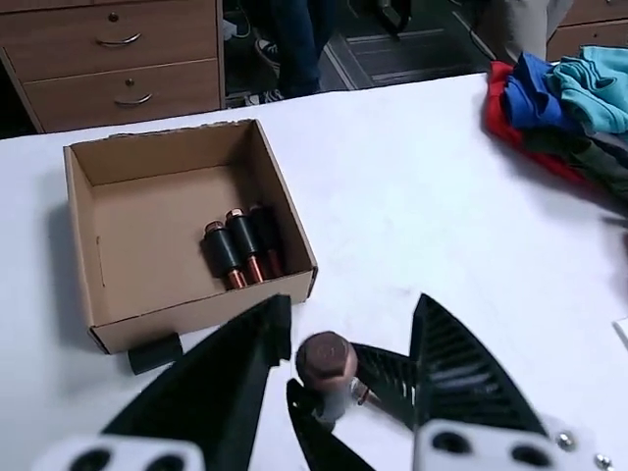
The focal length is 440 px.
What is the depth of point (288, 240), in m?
0.35
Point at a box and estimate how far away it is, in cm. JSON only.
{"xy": [93, 244], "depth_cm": 33.8}
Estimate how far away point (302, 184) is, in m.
0.42
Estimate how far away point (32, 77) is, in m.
1.12
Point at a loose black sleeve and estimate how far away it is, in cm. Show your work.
Location: (153, 354)
Endpoints: (151, 342), (159, 366)
Size in the image = √((159 - 151)² + (366 - 342)²) = 25 px
Real size ≈ 1.7 cm
Depth = focal length · real size / size in the image = 440 · 1.7 / 25 = 29.9 cm
